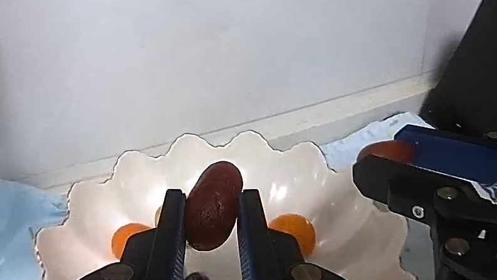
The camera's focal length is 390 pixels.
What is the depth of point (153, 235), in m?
0.097
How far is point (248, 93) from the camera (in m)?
0.402
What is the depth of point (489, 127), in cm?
36.9
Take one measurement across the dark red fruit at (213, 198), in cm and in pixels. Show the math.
True size: about 3.0 cm
Edges: (204, 251), (220, 161)
Size in the image = sqrt((220 - 204)^2 + (251 - 161)^2) = 91 px
